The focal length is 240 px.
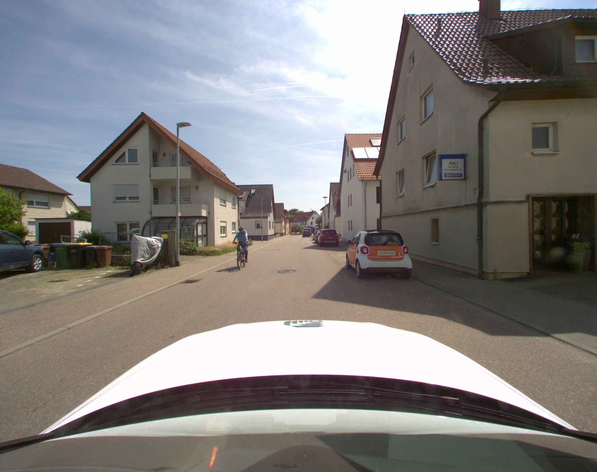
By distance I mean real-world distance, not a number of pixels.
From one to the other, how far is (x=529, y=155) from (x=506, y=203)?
1435 mm

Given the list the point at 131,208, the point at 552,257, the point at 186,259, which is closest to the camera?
the point at 552,257

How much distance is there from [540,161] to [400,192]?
6.61m

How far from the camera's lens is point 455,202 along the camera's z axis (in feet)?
26.0

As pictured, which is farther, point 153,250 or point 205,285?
point 153,250

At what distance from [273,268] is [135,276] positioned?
4.85m

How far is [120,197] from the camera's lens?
20.1m

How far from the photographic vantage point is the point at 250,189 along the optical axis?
41.7 meters

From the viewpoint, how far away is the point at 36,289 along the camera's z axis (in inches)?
258

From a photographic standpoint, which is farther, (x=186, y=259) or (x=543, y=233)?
(x=186, y=259)

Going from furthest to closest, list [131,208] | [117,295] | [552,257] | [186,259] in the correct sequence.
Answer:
[131,208] > [186,259] > [552,257] > [117,295]

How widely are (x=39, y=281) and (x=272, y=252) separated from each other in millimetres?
11717

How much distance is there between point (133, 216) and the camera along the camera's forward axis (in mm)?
17511

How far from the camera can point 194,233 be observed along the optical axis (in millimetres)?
16755

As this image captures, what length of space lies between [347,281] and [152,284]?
5.82 meters

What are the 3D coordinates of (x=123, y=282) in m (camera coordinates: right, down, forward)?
(-5.36, 1.39, 7.41)

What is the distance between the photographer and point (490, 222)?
21.4 ft

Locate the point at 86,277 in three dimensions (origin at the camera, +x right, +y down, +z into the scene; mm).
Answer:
(-7324, 1400, 8341)

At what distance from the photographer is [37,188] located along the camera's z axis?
2347 centimetres

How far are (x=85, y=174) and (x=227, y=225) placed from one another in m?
10.5

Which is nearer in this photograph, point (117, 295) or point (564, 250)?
point (117, 295)

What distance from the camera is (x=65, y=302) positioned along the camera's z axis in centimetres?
532

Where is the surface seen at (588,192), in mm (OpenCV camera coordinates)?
(7914, -1187, 6444)
